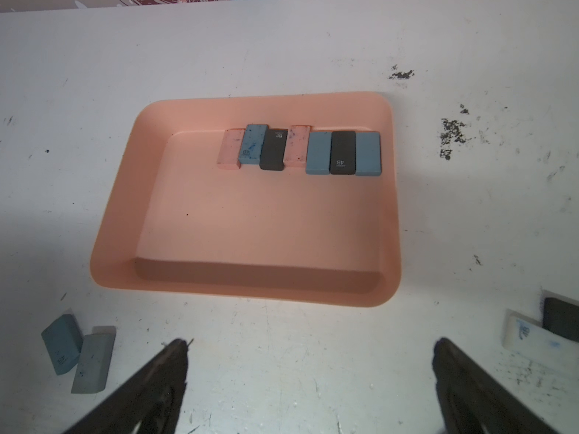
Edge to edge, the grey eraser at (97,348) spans 0.028 m.
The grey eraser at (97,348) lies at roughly 0.228 m from the camera.
